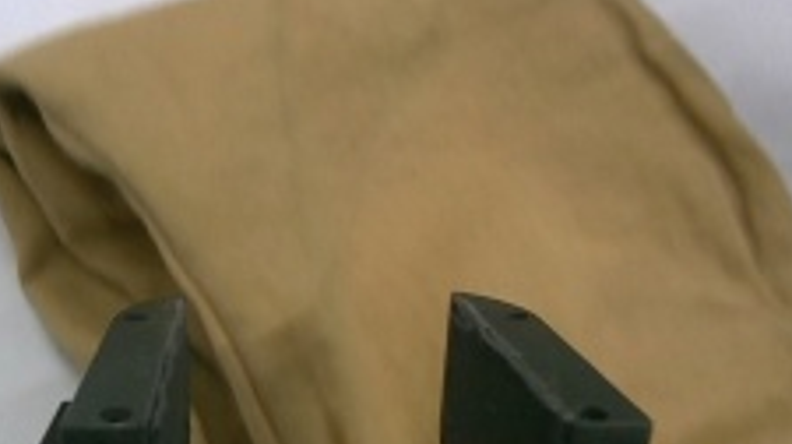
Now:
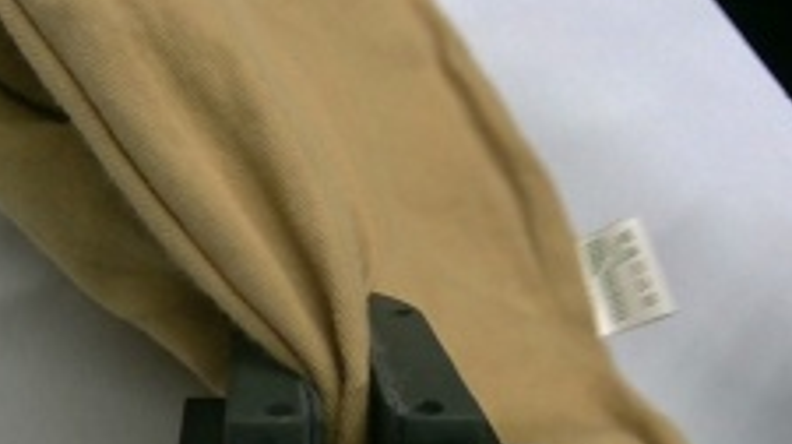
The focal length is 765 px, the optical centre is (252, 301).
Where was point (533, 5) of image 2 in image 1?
out of view
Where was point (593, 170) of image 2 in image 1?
out of view
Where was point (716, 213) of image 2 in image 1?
out of view
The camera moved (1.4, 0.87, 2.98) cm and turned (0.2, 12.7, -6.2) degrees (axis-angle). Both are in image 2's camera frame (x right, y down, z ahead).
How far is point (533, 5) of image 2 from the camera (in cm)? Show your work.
In image 1: out of view, so can't triangulate
Estimated depth ≈ 28.4 cm
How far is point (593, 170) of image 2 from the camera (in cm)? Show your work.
In image 1: out of view, so can't triangulate
Estimated depth ≈ 25.5 cm
